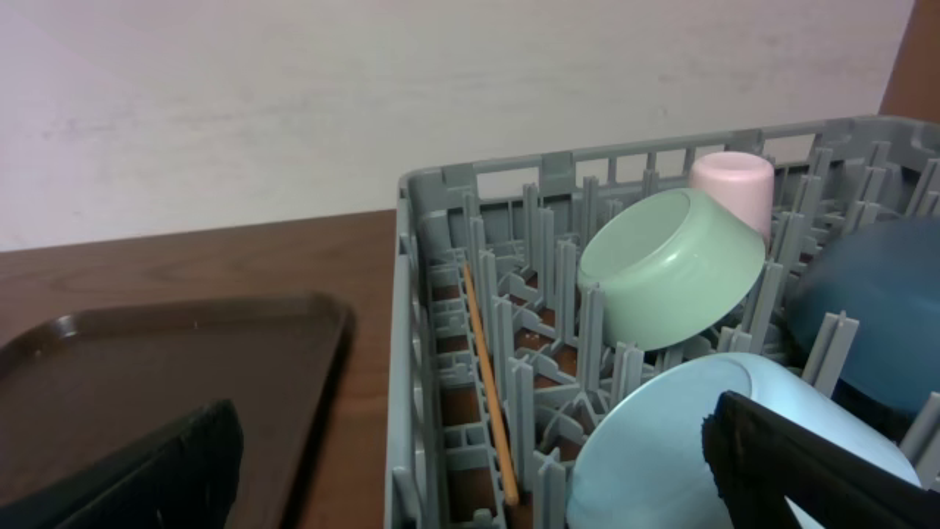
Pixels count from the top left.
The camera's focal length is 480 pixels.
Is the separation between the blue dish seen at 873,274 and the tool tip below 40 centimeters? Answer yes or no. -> yes
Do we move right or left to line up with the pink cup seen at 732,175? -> right
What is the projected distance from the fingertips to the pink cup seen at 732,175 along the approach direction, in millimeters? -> roughly 276 millimeters
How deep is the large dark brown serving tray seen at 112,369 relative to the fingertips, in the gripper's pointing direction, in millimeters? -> roughly 257 millimeters
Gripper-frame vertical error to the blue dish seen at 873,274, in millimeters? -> down: 37 millimeters
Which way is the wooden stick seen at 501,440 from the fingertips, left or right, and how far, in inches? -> right: 0.8 inches
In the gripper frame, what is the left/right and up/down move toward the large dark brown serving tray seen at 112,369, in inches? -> left: 12.0 inches / down: 7.1 inches
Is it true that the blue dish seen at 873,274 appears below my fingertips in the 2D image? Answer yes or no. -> no
